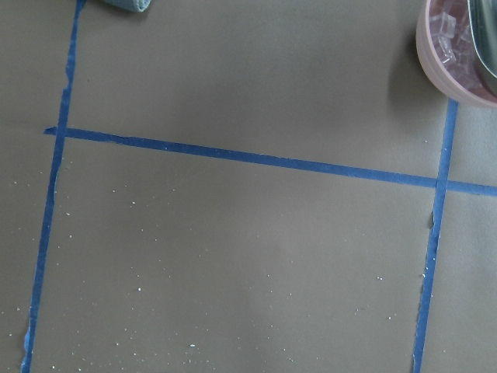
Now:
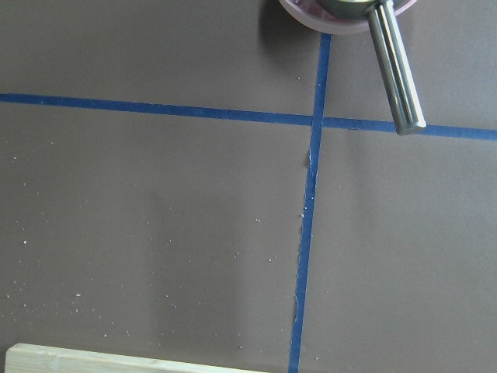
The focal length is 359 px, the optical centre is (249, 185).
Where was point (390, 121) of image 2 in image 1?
out of view
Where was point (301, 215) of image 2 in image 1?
[422, 275]
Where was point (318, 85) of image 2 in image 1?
[444, 149]
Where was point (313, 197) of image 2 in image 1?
[434, 258]
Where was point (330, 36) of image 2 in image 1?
[457, 103]
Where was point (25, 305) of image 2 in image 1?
[135, 354]
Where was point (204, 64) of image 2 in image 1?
[333, 122]
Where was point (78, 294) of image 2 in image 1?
[192, 345]
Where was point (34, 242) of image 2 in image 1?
[149, 289]
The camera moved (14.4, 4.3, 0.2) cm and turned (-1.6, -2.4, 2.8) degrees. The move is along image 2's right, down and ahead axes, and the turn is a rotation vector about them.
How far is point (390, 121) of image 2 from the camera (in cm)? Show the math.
Same point in image 1: out of view, so can't triangulate
Depth: about 35.2 cm
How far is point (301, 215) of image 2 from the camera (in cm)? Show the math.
Same point in image 1: (422, 275)
Lens distortion: small
With the camera's turn undone = (422, 275) rotated by (1.6, 2.4, -2.8) degrees = (444, 257)
Shift in x = 444 - 301 = 143 px
Pixels from centre = 444 - 249 = 195 px
Depth = (focal length * move right - pixels from centre * move ahead) / shift = (359 * 14.4 - 195 * 0.2) / 143 = (5169.6 - 39) / 143 = 5130.6 / 143 = 35.9 cm
